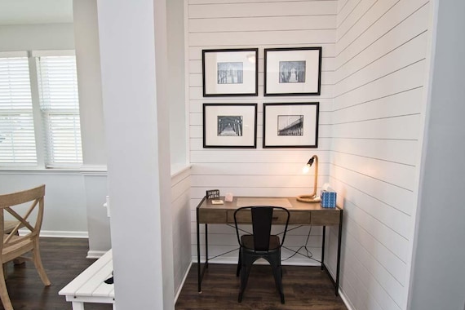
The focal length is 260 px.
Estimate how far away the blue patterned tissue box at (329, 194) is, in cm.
230.1
